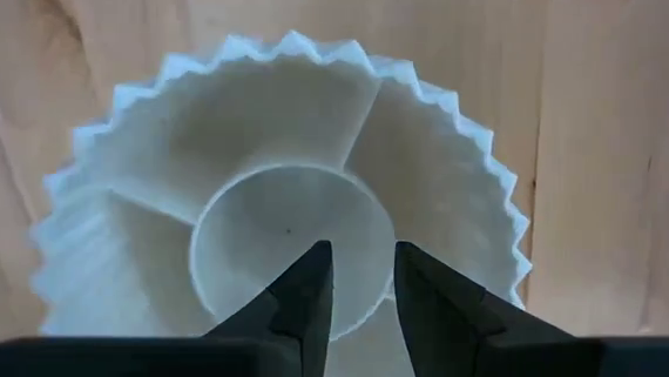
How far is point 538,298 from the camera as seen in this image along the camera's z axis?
0.244 m

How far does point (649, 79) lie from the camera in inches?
8.27

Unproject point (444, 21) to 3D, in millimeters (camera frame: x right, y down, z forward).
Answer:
(55, -84, 193)

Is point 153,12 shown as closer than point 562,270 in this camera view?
Yes

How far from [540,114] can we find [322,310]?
0.613 ft

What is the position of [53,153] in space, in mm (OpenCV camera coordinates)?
(-142, -18, 193)

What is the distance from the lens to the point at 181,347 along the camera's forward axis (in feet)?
0.113

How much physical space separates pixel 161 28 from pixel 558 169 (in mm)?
224

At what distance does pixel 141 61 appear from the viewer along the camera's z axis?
0.185 meters

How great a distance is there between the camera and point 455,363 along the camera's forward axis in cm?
6.5

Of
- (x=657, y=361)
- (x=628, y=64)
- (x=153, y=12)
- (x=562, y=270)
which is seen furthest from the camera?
(x=562, y=270)

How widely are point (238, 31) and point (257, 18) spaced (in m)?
0.011

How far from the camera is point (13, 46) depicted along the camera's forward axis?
0.179 metres

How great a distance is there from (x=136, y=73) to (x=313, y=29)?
0.089 meters

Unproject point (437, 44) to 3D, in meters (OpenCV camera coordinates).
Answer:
(0.052, -0.073, 0.195)

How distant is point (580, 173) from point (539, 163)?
0.028 m

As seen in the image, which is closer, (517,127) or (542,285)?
(517,127)

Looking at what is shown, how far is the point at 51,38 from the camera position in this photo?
0.179 meters

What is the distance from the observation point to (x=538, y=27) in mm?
198

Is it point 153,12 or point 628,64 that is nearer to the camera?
point 153,12

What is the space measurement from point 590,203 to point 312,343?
0.224 m

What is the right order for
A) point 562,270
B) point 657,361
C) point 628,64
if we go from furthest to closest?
point 562,270
point 628,64
point 657,361

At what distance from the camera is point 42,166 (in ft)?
0.637
